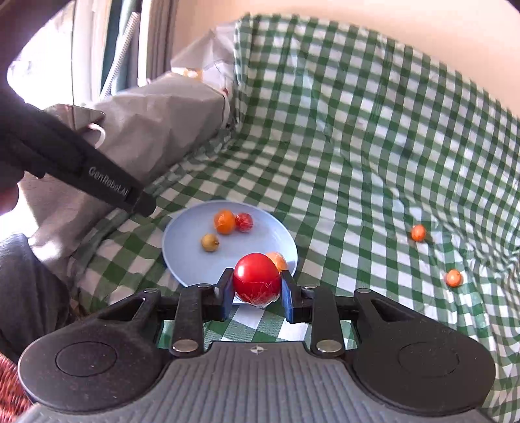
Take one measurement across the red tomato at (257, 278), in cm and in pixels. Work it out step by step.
Actual span: about 3.1 cm
Edge pixels: (257, 252), (257, 307)
Span in pixels = 307 - 252 = 55 px
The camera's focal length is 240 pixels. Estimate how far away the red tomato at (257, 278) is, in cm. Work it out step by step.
Depth = focal length * actual span / span in pixels = 240 * 3.1 / 55 = 13.5 cm
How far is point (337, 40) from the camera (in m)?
0.533
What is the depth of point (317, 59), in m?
0.572
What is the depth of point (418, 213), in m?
0.519
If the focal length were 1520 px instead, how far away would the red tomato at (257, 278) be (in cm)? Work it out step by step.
Depth = focal length * actual span / span in pixels = 1520 * 3.1 / 55 = 85.7 cm
